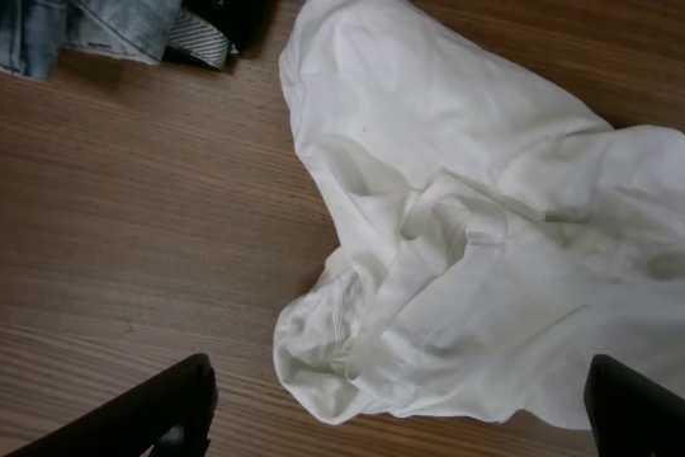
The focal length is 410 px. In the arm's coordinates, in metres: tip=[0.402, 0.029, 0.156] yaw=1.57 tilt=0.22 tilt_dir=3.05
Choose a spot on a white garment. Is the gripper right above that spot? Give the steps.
White garment: at (553, 243)
Where the gripper would land: (397, 233)
Gap right in the image ≈ 0.087 m
Gap up in the image ≈ -0.006 m
Image right, in the arm's axes = (cos(yaw), sin(yaw)) = (cos(1.57), sin(1.57)) = (0.001, 1.000)
Image up, in the arm's axes = (-sin(yaw), cos(yaw)) = (-1.000, 0.001)
Move = gap right × image right + gap up × image up = 0.087 × (0.001, 1.000) + (-0.006) × (-1.000, 0.001) = (0.006, 0.087) m
Goal = tip + move = (0.402, 0.029) + (0.006, 0.087) = (0.408, 0.116) m
Distance to move = √(0.006² + 0.087²) = 0.087 m
Lined up (within 0.02 m)? 0.087 ≥ 0.02, so no
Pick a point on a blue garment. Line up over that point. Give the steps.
Blue garment: at (117, 29)
Where the gripper would land: (397, 233)
Gap right in the image ≈ -0.127 m
Gap up in the image ≈ 0.099 m
Image right, in the arm's axes = (cos(yaw), sin(yaw)) = (cos(1.57), sin(1.57)) = (0.001, 1.000)
Image up, in the arm's axes = (-sin(yaw), cos(yaw)) = (-1.000, 0.001)
Move = gap right × image right + gap up × image up = -0.127 × (0.001, 1.000) + 0.099 × (-1.000, 0.001) = (-0.099, -0.127) m
Goal = tip + move = (0.402, 0.029) + (-0.099, -0.127) = (0.303, -0.098) m
Distance to move = √((-0.099)² + (-0.127)²) = 0.161 m
Lined up to begin with (within 0.02 m)? 0.161 ≥ 0.02, so no
